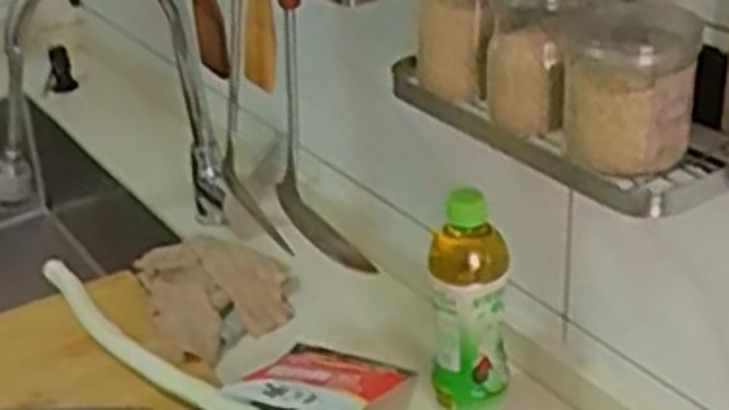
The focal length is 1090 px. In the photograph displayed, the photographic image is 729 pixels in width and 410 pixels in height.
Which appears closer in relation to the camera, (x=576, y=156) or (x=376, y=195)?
(x=576, y=156)

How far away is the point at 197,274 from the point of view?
1113 mm

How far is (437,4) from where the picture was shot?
2.602ft

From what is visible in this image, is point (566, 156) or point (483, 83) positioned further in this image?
point (483, 83)

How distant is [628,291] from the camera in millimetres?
892

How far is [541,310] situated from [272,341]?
0.923ft

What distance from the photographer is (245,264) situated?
1123mm

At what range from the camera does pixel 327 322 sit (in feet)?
3.845

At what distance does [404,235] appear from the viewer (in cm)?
113.6

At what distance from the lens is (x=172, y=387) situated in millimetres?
1001

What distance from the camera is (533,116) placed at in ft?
2.475

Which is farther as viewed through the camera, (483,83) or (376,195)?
(376,195)

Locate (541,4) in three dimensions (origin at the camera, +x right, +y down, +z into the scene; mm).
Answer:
(117, -132, 727)

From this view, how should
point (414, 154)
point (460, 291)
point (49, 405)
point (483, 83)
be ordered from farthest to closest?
1. point (414, 154)
2. point (49, 405)
3. point (460, 291)
4. point (483, 83)

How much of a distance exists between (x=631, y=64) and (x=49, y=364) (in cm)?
63.4

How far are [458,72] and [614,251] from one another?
0.208m

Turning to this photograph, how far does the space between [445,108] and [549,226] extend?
155 millimetres

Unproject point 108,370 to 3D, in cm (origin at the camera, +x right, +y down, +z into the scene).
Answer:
(-24.3, 15.7, 102.6)

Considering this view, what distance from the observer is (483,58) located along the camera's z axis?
2.561 ft

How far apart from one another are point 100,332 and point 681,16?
61.6cm

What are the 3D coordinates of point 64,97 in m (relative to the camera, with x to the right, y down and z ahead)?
(-0.444, -0.159, 1.594)

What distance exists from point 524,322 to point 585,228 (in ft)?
0.408

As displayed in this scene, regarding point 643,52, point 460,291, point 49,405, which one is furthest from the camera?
point 49,405
